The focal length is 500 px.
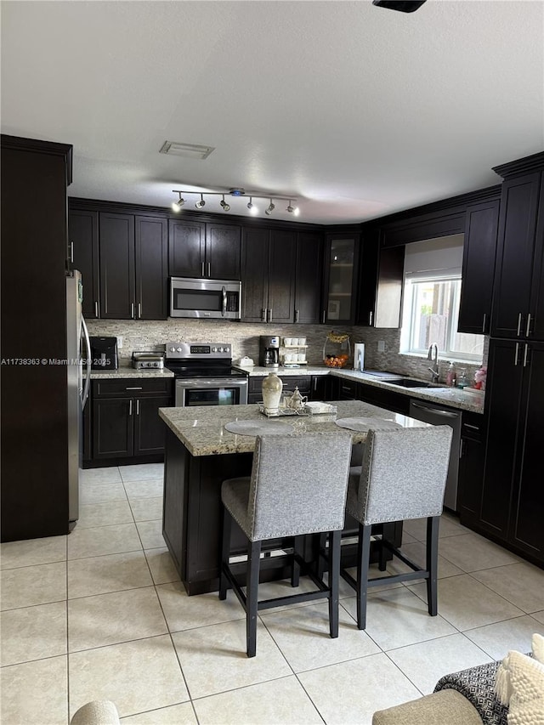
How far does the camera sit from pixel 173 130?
9.29ft

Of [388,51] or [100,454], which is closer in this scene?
[388,51]

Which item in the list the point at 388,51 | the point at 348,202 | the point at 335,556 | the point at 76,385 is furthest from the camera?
the point at 348,202

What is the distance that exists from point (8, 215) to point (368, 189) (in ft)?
8.43

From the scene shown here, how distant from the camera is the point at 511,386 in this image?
10.8ft

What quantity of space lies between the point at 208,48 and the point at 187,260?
333 cm

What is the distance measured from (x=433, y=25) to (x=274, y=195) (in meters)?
2.64

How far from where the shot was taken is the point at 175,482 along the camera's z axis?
9.47 ft

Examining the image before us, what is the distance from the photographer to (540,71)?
201 centimetres

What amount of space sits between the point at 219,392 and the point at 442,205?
2.69 metres

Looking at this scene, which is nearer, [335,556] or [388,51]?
[388,51]

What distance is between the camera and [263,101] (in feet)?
7.84

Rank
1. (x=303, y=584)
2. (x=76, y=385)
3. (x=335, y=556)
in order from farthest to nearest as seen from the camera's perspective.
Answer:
(x=76, y=385), (x=303, y=584), (x=335, y=556)

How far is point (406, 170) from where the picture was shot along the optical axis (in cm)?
344

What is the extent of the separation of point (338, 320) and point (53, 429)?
345cm

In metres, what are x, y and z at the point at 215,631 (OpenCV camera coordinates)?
(-0.27, 1.28, 2.40)

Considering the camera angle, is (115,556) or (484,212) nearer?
(115,556)

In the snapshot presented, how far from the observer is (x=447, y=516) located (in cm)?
396

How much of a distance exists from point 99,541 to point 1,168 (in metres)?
2.39

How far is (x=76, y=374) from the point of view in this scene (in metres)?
3.42

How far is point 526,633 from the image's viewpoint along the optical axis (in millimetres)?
2482

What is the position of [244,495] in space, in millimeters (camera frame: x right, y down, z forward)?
(-133, 643, 2424)

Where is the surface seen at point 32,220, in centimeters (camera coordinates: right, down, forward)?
(-147, -87, 309)
